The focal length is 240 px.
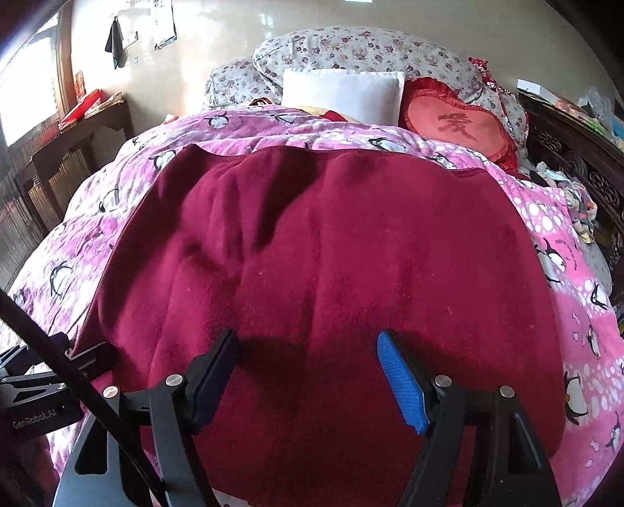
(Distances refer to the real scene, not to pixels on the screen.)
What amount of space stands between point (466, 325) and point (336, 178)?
12.9cm

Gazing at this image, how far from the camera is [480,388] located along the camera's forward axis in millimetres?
87

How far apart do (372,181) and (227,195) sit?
0.355 feet

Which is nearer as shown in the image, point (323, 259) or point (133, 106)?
point (323, 259)

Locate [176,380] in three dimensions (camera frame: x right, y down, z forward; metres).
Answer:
(-0.046, 0.039, 0.068)

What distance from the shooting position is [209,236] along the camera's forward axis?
172 millimetres

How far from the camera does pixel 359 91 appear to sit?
21.86 inches

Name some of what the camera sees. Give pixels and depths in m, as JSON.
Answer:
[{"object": "red heart-shaped pillow", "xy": [456, 124], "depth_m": 0.517}, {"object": "dark red fleece garment", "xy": [323, 273], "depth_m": 0.142}, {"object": "white square cushion", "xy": [343, 93], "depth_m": 0.564}]

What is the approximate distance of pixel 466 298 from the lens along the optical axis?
0.113 metres

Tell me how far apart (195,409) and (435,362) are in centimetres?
10.6

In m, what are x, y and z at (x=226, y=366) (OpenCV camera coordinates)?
(-0.034, 0.041, 0.090)

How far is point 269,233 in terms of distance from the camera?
6.54 inches

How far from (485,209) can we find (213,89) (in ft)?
3.384

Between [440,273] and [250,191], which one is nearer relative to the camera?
[440,273]

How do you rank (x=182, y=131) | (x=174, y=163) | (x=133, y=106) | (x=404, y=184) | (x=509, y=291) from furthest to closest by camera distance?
(x=133, y=106) > (x=182, y=131) > (x=174, y=163) > (x=404, y=184) > (x=509, y=291)

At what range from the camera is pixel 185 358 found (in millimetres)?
113

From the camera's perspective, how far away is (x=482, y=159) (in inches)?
12.42

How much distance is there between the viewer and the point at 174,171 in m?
0.189
